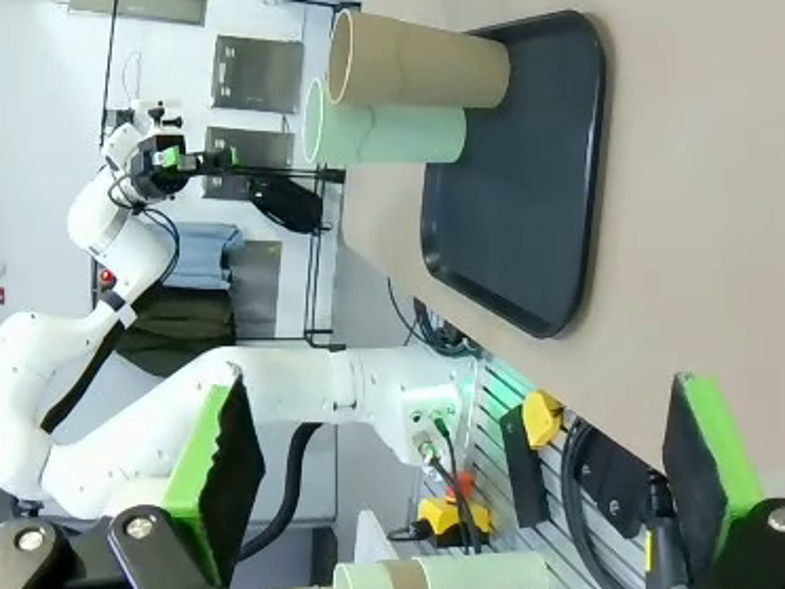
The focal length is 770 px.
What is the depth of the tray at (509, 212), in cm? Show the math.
True size ~ 26.4 cm
Edges: (497, 313), (527, 19)
Size in pixels = sqrt((527 - 497)**2 + (313 - 19)**2) = 296 px
Depth = focal length * true size / size in pixels = 770 * 26.4 / 296 = 68.7 cm
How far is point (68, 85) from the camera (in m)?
3.96
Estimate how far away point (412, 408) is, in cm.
107.0
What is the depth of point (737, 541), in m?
0.09
